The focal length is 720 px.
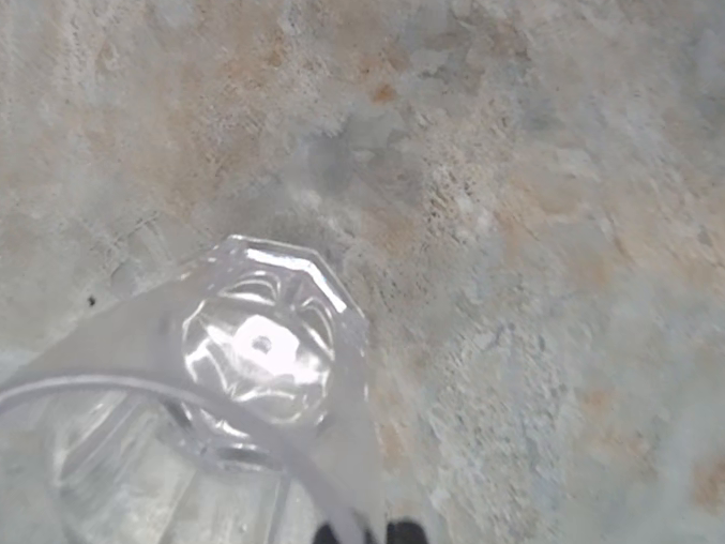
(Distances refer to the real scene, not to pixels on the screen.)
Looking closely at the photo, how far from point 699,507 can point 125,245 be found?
15.0 centimetres

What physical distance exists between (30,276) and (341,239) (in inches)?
3.00

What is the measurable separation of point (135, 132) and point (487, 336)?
9.5 centimetres

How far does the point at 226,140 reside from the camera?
16.9 cm

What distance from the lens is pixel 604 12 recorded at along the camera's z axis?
0.516 ft

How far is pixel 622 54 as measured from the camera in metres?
0.159

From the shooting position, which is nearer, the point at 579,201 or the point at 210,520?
the point at 579,201

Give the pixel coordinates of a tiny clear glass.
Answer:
(172, 480)

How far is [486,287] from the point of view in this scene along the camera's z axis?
0.173m

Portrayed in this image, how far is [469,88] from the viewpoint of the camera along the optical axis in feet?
0.534

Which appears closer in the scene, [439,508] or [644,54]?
[644,54]

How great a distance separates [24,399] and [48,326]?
1.8cm

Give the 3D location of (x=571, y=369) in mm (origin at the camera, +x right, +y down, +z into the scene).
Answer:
(49, 21, 176)

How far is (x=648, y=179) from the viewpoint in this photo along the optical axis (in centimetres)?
16.5

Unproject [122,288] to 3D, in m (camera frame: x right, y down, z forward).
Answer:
(-0.058, 0.003, 0.178)

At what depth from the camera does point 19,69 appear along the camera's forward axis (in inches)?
6.61

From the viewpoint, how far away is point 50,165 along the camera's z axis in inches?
6.80
